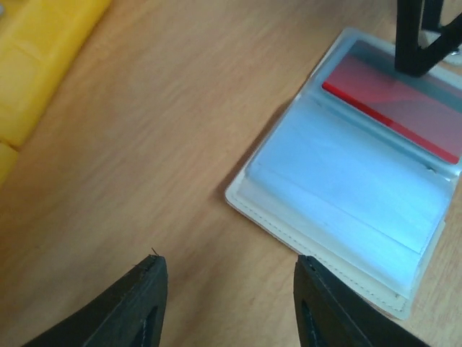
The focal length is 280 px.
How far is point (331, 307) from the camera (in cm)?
6.9
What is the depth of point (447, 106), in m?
0.167
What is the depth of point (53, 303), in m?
0.131
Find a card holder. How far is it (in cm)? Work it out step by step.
Location: (355, 194)
Edges: (287, 109), (443, 221)
Span in pixels = √((443 - 287)² + (221 - 109)²) = 192 px
True span ≈ 10.2 cm
Distance from the camera = focal length × true span / span in pixels = 280 × 10.2 / 192 = 14.9 cm
